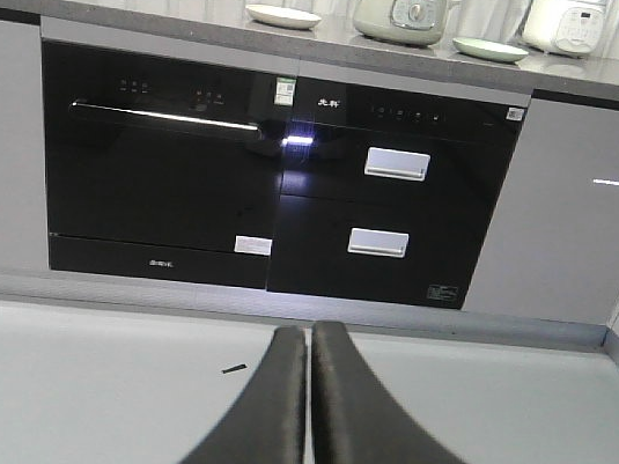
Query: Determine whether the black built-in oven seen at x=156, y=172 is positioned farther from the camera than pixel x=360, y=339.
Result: no
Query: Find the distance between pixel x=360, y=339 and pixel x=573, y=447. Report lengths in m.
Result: about 0.59 metres
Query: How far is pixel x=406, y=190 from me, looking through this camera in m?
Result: about 1.52 metres
